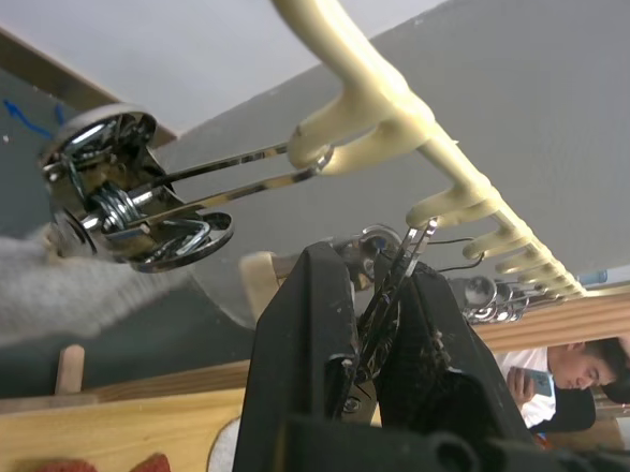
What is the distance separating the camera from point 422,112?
84mm

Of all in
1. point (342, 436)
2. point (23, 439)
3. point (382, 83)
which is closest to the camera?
point (342, 436)

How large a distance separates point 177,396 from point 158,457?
1.73 inches

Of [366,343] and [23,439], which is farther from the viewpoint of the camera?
[23,439]

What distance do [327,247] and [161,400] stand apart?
263 mm

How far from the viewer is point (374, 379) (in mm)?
78

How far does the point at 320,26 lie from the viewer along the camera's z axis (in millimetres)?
67

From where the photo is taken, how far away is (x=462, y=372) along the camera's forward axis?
6.2cm

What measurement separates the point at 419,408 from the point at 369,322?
0.062ft

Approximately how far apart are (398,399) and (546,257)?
0.141 m

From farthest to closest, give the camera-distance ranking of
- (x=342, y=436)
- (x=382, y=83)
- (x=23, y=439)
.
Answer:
(x=23, y=439), (x=382, y=83), (x=342, y=436)

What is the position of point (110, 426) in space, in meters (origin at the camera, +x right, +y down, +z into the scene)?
(-0.130, 0.121, 0.266)

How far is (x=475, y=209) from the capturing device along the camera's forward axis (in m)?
0.109

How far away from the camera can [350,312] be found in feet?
0.234

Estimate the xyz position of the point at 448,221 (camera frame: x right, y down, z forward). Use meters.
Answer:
(0.035, -0.004, 0.110)

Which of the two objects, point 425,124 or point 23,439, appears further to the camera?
point 23,439

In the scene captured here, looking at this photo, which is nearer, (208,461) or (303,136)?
(303,136)

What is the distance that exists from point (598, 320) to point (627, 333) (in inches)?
0.97

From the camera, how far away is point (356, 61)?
0.073 meters

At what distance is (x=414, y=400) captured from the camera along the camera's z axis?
0.067m

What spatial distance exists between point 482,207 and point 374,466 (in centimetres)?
7.8

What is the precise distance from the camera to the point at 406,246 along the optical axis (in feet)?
0.288

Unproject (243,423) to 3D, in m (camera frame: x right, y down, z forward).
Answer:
(-0.011, 0.028, 0.063)
